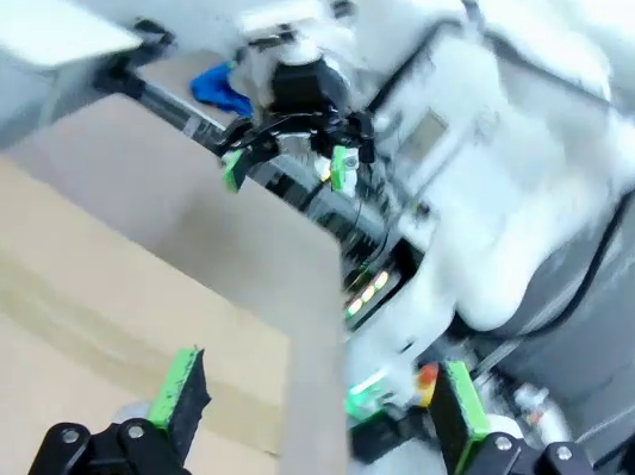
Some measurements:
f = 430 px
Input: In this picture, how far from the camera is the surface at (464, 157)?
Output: Along the camera's viewing axis, the surface at (464, 157) is 1731 mm out.
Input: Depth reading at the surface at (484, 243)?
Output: Relative to the camera, the surface at (484, 243) sits at a depth of 698 mm.
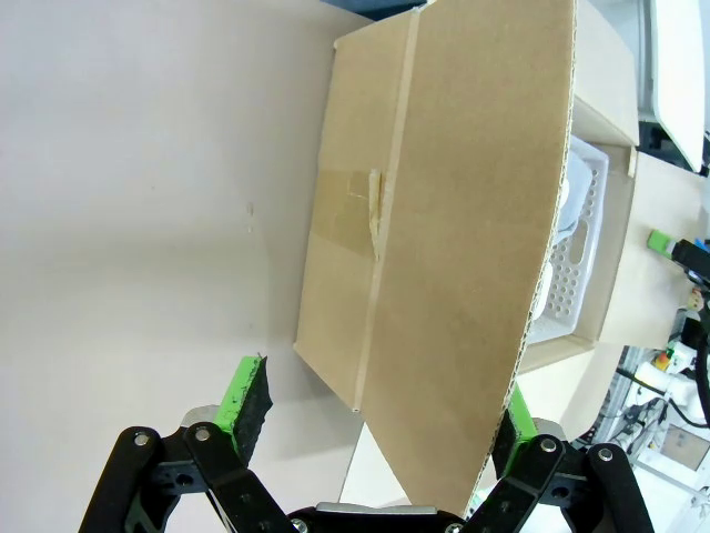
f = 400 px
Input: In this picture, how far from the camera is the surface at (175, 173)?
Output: Along the camera's viewing axis, the surface at (175, 173) is 253 mm out.
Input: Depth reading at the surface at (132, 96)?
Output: Relative to the camera, the surface at (132, 96) sits at a depth of 223 mm.
